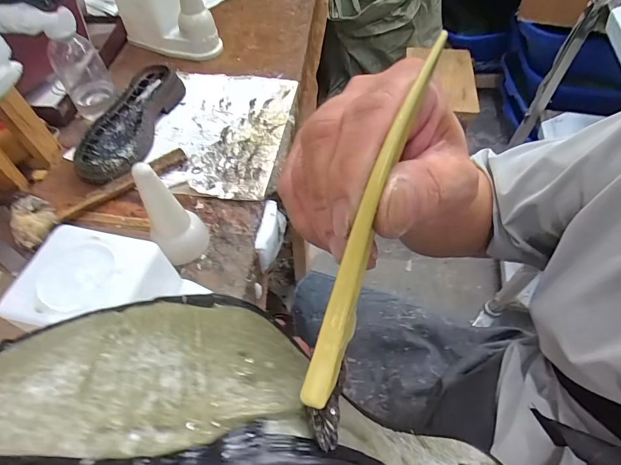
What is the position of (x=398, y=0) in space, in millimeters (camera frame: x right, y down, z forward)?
(269, -716, 1139)

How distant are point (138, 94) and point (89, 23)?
0.277 metres

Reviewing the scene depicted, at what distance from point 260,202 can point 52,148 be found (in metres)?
0.332

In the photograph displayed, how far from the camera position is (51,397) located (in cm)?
10.4

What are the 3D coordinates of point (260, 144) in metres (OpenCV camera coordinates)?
(-0.080, -0.137, 0.571)

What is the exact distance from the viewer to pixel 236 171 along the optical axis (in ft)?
1.765

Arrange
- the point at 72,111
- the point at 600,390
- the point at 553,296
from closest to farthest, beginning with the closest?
the point at 600,390 < the point at 553,296 < the point at 72,111

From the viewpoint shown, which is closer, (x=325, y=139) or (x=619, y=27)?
(x=325, y=139)

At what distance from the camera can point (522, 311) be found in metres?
0.538

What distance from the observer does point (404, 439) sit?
17.4cm

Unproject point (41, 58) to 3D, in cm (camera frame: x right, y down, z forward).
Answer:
(-47.7, -30.9, 63.1)

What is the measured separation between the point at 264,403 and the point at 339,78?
150.5cm

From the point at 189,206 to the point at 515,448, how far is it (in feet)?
1.460

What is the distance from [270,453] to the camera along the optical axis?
92 mm

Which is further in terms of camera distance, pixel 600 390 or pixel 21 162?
pixel 21 162

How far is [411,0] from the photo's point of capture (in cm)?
115.9

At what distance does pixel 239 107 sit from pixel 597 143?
0.502 meters

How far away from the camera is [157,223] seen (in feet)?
1.352

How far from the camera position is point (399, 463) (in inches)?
5.85

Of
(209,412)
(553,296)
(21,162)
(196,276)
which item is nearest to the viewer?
(209,412)

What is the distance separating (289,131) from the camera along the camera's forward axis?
59.2 centimetres

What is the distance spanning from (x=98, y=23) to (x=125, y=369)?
88.0 centimetres
